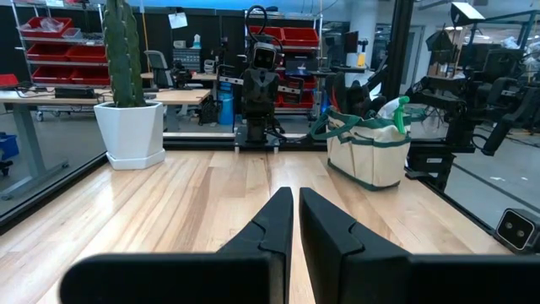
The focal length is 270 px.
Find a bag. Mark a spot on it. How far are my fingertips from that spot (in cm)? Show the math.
Where the fingertips would meet: pixel (297, 202), depth ≈ 11.0 cm
Bag: pixel (368, 144), depth ≈ 51.9 cm
Forward = object depth − fingertip depth = 51.9 − 11.0 = 40.9 cm
Right of the fingertips ≈ 17.2 cm
Down from the fingertips ≈ -3.7 cm
Distance = √(forward² + right² + down²) = √(40.9² + 17.2² + (-3.7)²) = 44.5 cm
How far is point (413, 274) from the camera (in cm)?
3.5
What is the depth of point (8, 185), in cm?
231.6
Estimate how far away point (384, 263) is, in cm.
4.2
